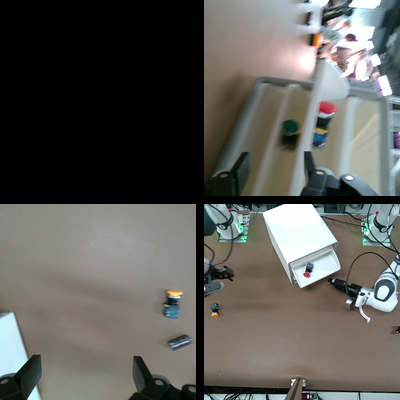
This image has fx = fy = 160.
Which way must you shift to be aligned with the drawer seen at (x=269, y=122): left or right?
Left.
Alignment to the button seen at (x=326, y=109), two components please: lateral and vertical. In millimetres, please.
Right: 81 millimetres and up: 33 millimetres.
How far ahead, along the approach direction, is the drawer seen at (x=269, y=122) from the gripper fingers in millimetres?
About 235 millimetres.
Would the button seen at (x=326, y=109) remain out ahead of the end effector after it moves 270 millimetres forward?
No.
